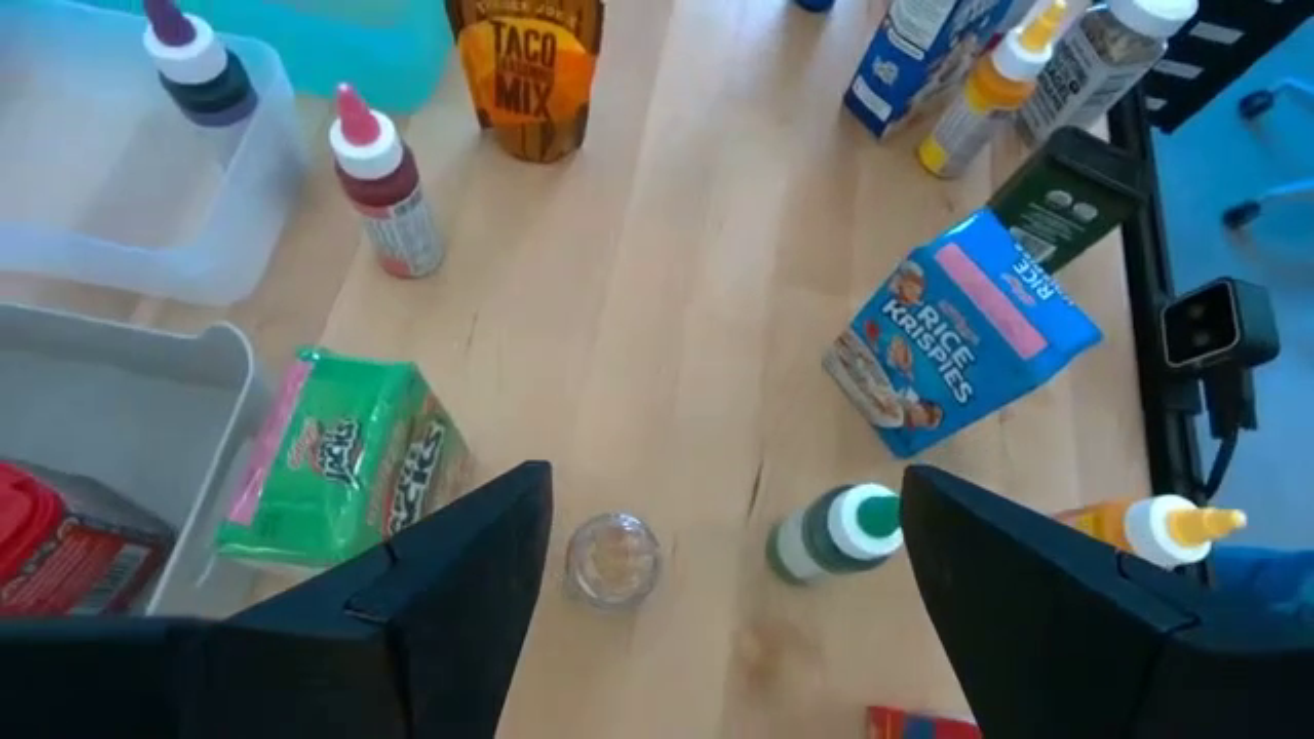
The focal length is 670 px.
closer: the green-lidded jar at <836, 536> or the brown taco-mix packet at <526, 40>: The green-lidded jar
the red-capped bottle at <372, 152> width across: 3 cm
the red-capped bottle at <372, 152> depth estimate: 28 cm
